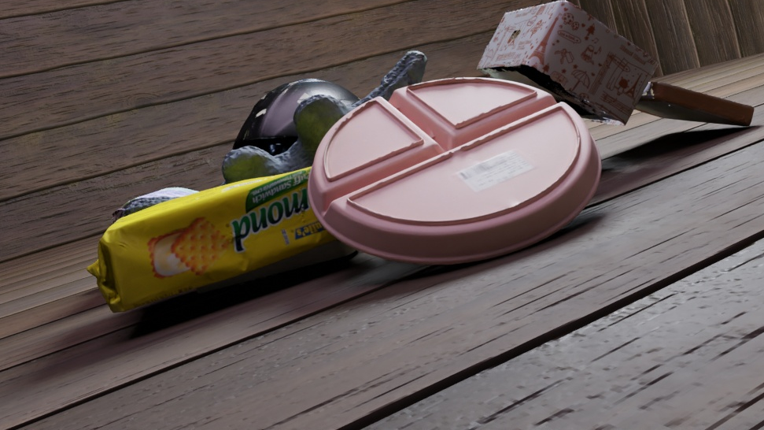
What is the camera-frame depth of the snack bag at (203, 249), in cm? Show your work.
Edges: (87, 270), (312, 213)
Real size parallel to the image plane ≈ 20.4 cm
Size in the image = √((312 - 87)² + (270 - 213)²) = 232 px
Focal length ≈ 720 px
Distance from the camera = focal length × real size / size in the image = 720 × 20.4 / 232 = 63.3 cm
